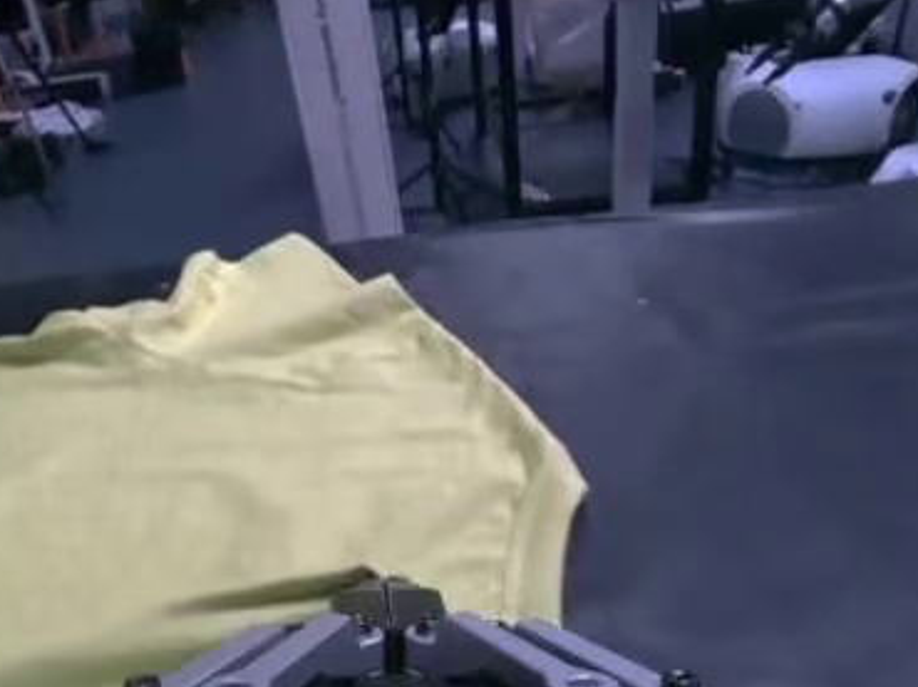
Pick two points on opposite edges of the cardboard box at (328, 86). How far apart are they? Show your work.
True span ≈ 10.8 cm
Opposite edges: (296, 92), (377, 79)
Span in pixels = √((377 - 296)² + (92 - 79)²) = 82 px
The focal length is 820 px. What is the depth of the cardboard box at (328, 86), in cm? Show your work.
Distance from the camera = focal length × true span / span in pixels = 820 × 10.8 / 82 = 108.0 cm
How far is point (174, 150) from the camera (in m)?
3.705
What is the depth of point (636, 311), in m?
0.407
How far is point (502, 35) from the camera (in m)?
2.038
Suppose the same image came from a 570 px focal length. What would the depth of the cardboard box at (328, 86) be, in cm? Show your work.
Distance from the camera = focal length × true span / span in pixels = 570 × 10.8 / 82 = 75.1 cm
